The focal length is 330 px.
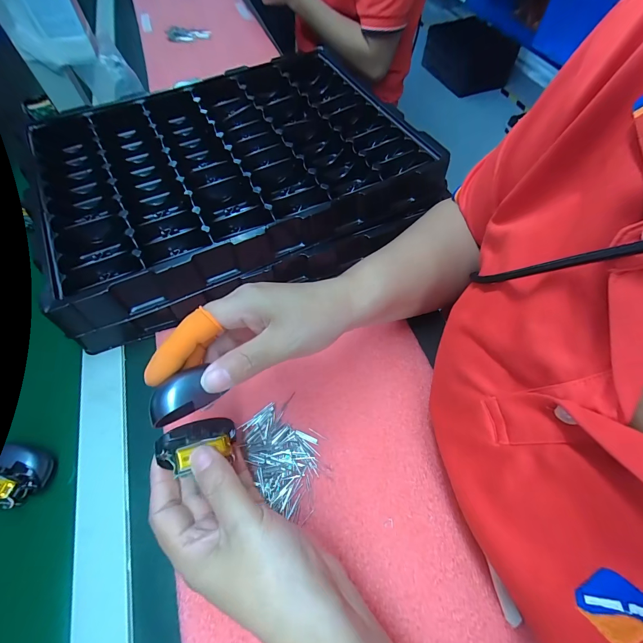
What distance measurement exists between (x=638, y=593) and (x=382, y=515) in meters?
0.160

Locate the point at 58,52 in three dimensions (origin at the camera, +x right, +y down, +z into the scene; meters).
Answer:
(-0.327, -0.335, 0.408)

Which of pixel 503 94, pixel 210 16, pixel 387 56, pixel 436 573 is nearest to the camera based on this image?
pixel 436 573

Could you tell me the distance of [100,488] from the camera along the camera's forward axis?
28.5cm

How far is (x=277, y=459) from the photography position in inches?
11.30

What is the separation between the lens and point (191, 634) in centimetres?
23.2

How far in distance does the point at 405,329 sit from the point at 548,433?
0.184m

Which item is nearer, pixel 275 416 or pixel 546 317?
pixel 546 317

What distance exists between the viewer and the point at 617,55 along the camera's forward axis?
0.158 metres

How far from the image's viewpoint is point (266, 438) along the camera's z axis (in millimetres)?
296

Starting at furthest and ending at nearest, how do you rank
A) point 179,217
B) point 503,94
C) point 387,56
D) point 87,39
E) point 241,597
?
point 503,94 → point 387,56 → point 87,39 → point 179,217 → point 241,597

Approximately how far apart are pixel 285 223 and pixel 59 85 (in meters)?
0.392

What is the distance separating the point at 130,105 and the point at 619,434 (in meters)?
0.616

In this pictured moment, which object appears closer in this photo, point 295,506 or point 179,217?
point 295,506

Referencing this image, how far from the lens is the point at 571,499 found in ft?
0.546

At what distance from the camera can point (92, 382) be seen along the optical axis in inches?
13.25

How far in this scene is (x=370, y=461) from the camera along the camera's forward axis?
0.288 m

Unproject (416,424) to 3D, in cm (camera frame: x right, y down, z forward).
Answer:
(8.8, 9.5, 30.3)

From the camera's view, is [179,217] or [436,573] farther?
[179,217]

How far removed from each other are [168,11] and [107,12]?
0.243m

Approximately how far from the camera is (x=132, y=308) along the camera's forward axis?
1.054ft

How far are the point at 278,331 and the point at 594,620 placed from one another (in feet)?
0.677

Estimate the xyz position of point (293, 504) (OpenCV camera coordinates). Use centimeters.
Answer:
(-2.3, 15.1, 27.1)
